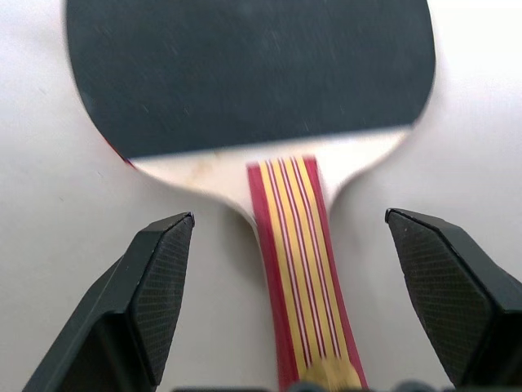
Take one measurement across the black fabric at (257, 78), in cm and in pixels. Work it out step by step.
True size ≈ 15.8 cm
Edges: (76, 78), (432, 78)
Apparent size = 432 − 76 = 356 px
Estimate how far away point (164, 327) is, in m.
0.074
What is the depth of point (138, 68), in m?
0.123
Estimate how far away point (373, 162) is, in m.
0.146
